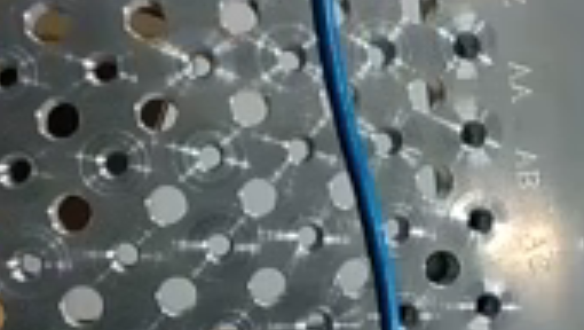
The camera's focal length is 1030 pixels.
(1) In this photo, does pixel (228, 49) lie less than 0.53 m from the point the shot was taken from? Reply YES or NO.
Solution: YES.
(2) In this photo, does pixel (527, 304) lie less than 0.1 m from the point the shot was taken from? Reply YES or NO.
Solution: NO.
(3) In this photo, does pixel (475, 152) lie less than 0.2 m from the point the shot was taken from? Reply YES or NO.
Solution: NO.
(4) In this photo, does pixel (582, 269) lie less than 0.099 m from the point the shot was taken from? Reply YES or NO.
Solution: NO.
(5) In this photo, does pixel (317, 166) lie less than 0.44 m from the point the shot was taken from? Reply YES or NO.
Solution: YES.
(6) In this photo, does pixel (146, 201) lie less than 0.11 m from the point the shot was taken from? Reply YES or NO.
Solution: NO.
